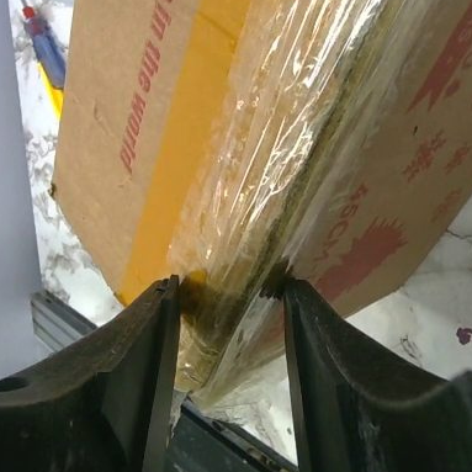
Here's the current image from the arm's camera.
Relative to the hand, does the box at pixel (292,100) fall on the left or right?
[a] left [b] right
b
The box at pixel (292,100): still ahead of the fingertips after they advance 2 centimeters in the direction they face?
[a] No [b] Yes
a
